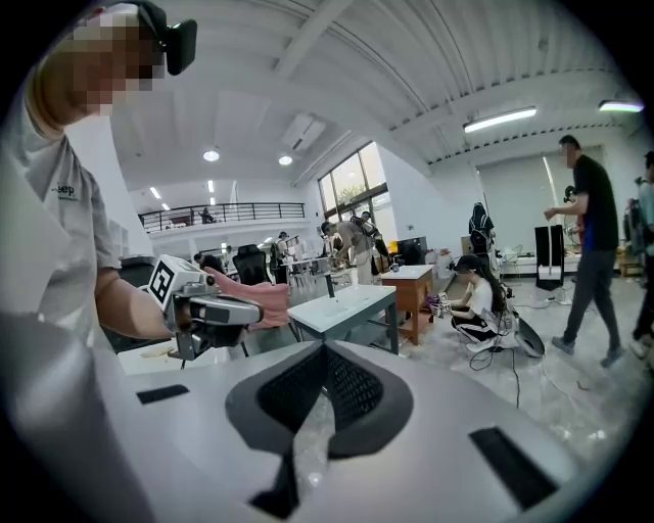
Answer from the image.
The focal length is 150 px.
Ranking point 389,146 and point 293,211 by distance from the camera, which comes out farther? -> point 293,211
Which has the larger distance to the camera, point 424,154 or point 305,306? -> point 424,154
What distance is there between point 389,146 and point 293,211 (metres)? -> roughly 5.96 meters
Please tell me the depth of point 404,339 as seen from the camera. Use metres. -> roughly 1.57 meters
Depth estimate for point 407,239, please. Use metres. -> roughly 3.68 meters
